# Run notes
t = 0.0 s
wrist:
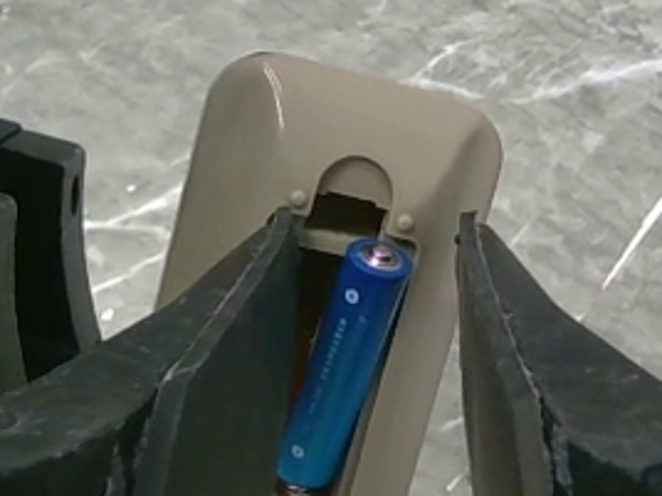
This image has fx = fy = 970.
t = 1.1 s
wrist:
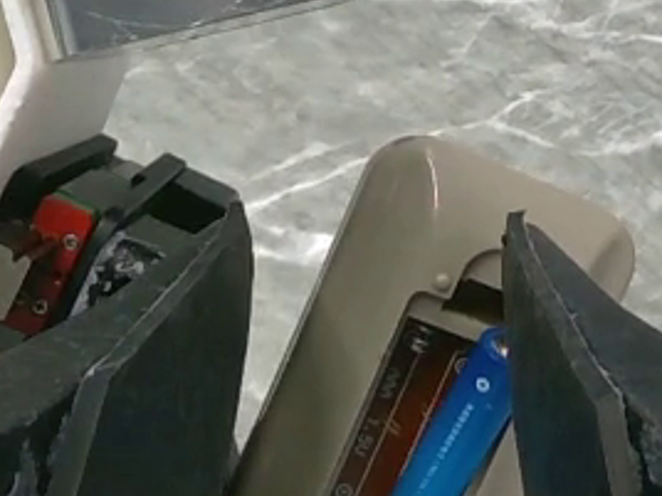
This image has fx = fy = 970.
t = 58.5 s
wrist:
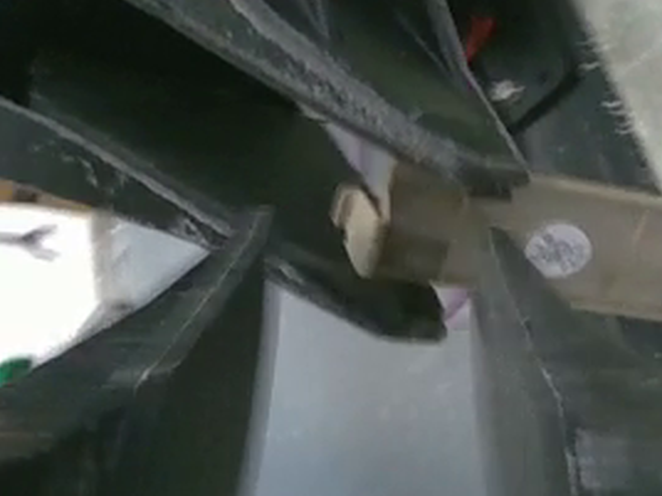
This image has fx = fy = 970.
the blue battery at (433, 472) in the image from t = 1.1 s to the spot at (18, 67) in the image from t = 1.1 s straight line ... 0.090 m
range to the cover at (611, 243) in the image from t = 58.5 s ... 0.155 m
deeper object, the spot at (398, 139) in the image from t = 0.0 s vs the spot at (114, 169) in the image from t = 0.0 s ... the spot at (114, 169) in the image from t = 0.0 s
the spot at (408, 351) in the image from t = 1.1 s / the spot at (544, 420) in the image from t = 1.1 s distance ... 0.058 m
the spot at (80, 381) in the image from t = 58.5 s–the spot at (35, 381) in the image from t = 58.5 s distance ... 0.005 m
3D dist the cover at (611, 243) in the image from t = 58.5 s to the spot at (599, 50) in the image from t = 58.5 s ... 0.322 m
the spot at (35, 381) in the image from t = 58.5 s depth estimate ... 0.092 m
